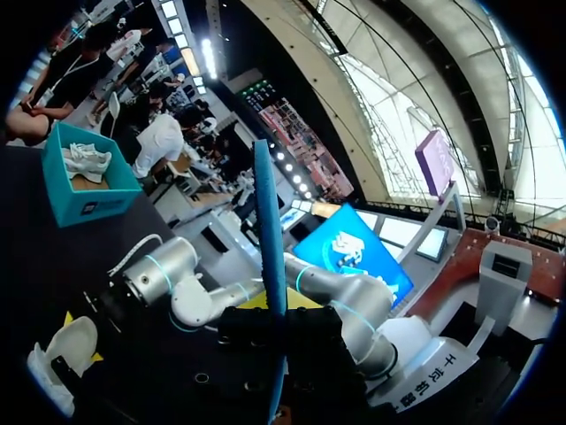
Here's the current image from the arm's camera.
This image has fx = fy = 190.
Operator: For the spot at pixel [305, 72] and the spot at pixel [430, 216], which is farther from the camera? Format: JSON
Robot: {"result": "spot at pixel [305, 72]"}
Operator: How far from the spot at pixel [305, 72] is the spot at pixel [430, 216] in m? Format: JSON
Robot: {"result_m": 5.63}
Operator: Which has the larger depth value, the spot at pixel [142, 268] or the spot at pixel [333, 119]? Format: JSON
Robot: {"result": "spot at pixel [333, 119]"}
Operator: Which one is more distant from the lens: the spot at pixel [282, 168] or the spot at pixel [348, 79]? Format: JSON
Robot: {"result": "spot at pixel [282, 168]"}
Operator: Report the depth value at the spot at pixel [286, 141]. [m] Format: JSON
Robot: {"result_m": 6.52}
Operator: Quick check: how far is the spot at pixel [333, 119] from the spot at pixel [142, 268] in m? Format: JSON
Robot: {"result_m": 6.60}
